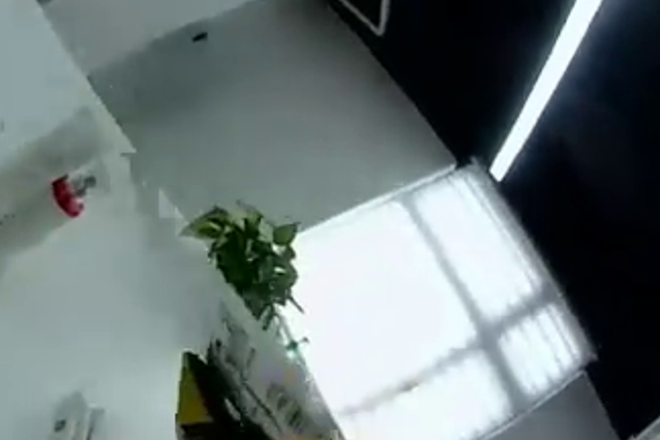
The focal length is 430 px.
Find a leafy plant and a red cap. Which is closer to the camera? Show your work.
Leafy plant: at (255, 259), depth ≈ 116.6 cm
Red cap: at (70, 198), depth ≈ 33.7 cm
Depths: 33.7 < 116.6
Closer: red cap
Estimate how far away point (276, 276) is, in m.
1.197
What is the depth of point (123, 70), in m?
3.219
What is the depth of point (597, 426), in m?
2.448
